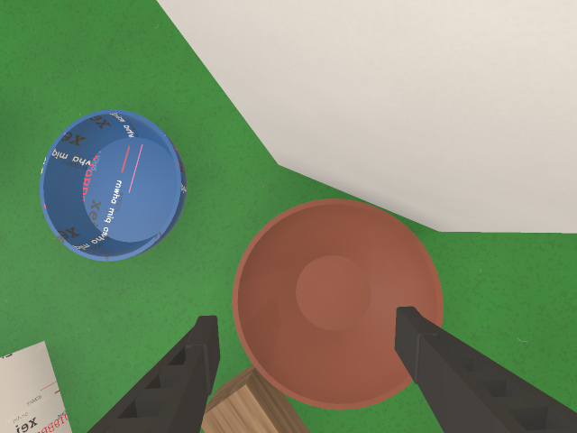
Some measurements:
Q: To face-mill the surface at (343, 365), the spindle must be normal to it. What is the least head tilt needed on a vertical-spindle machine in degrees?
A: Approx. 41°.
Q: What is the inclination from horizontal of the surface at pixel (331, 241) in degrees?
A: Approx. 38°.
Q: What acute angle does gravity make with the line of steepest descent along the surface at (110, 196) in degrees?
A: Approx. 90°.
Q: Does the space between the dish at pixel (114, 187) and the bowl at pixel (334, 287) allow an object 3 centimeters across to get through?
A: Yep.
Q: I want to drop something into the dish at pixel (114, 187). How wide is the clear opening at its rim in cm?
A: Approx. 9 centimeters.
